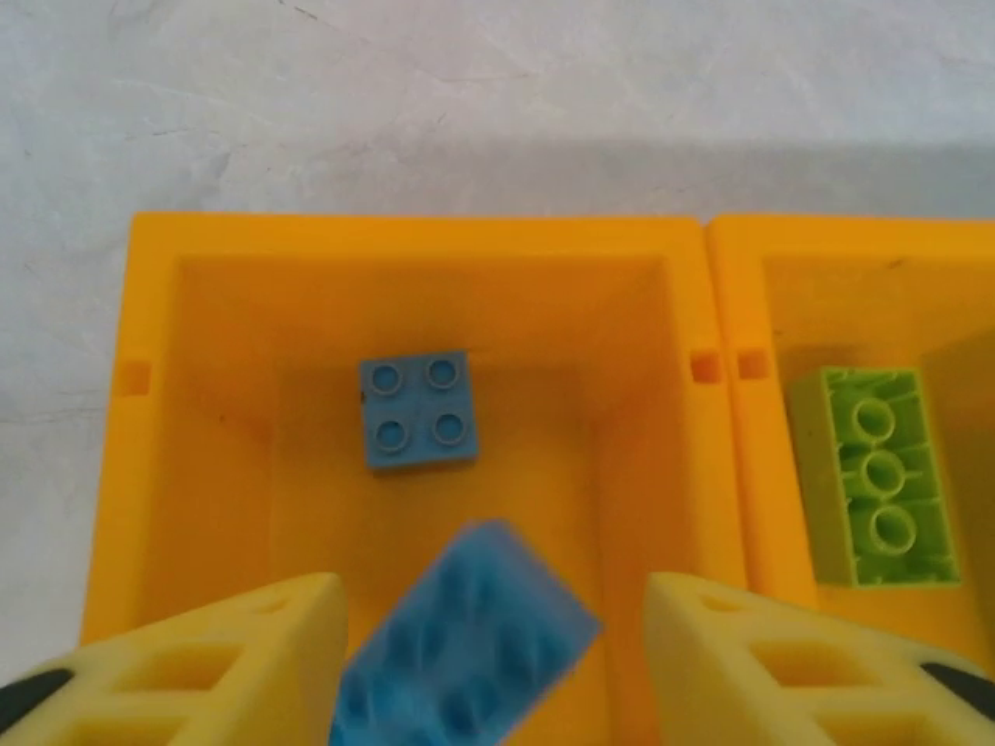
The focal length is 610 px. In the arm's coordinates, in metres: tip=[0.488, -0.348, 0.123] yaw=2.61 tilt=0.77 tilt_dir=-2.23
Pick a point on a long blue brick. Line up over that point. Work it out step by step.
Long blue brick: pixel (468, 644)
Spot straight below the gripper: (472, 595)
Error right in the picture ≈ -0.001 m
Error up in the picture ≈ -0.010 m
Picture right, in the arm's axes = (cos(yaw), sin(yaw)) = (cos(2.61), sin(2.61)) = (-0.862, 0.507)
Picture up, in the arm's axes = (-sin(yaw), cos(yaw)) = (-0.507, -0.862)
Move = error right × picture right + error up × picture up = -0.001 × (-0.862, 0.507) + (-0.010) × (-0.507, -0.862) = (0.006, 0.008) m
Target = tip + move = (0.488, -0.348) + (0.006, 0.008) = (0.494, -0.340) m
Distance to move = √(0.006² + 0.008²) = 0.010 m
Lined up to begin with (within 0.02 m)? 0.010 < 0.02, so yes
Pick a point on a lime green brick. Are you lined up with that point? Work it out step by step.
Lime green brick: pixel (874, 474)
Spot straight below the gripper: (472, 595)
Error right in the picture ≈ 0.123 m
Error up in the picture ≈ 0.030 m
Picture right, in the arm's axes = (cos(yaw), sin(yaw)) = (cos(2.61), sin(2.61)) = (-0.862, 0.507)
Picture up, in the arm's axes = (-sin(yaw), cos(yaw)) = (-0.507, -0.862)
Move = error right × picture right + error up × picture up = 0.123 × (-0.862, 0.507) + 0.030 × (-0.507, -0.862) = (-0.121, 0.037) m
Target = tip + move = (0.488, -0.348) + (-0.121, 0.037) = (0.367, -0.311) m
Distance to move = √((-0.121)² + 0.037²) = 0.127 m
Lined up (within 0.02 m)? 0.127 ≥ 0.02, so no
